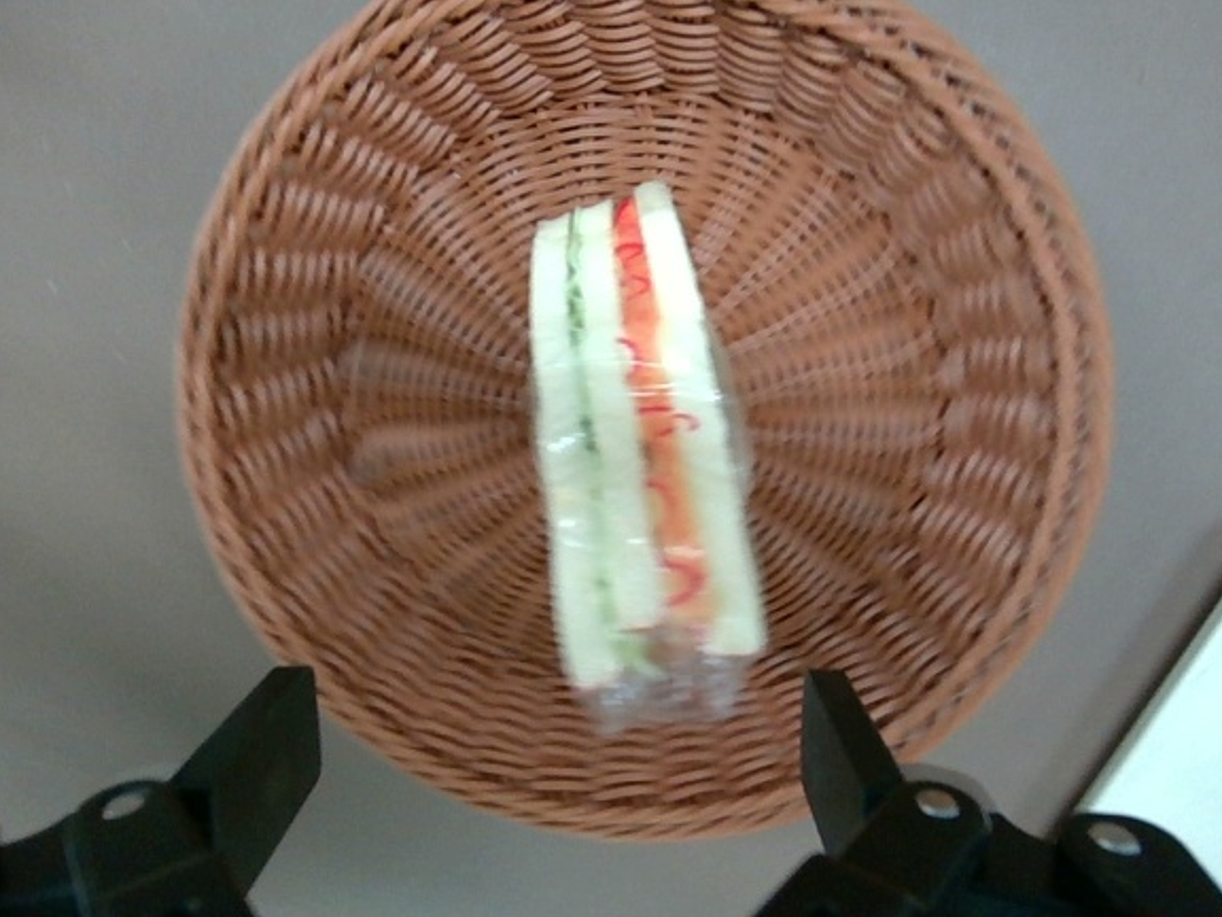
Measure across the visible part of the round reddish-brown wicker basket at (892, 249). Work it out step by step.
True span: about 28.6 cm
Edge pixels: (332, 41), (961, 719)
Apparent span = sqrt((961 - 332)^2 + (719 - 41)^2) = 925 px
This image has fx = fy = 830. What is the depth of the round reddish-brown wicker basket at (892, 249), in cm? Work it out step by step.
Depth = focal length * true span / apparent span = 830 * 28.6 / 925 = 25.7 cm
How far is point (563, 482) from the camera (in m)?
0.214
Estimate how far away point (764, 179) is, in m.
0.277
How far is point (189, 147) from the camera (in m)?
0.303
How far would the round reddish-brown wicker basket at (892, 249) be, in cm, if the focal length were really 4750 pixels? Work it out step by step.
Depth = focal length * true span / apparent span = 4750 * 28.6 / 925 = 146.9 cm
